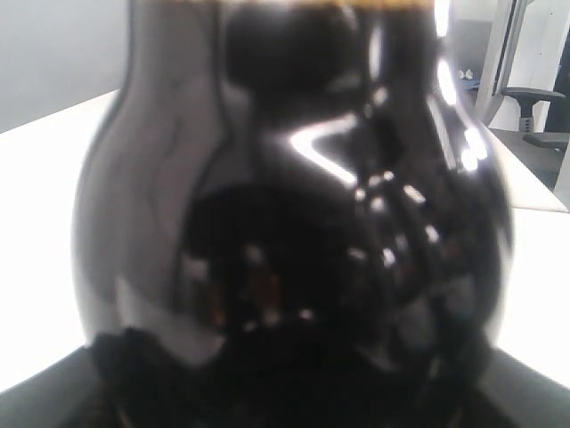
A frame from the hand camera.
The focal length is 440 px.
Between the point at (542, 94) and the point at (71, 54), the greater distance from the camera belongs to the point at (542, 94).
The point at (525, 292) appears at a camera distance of 0.31 m.
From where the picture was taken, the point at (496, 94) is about 2.04 m away.
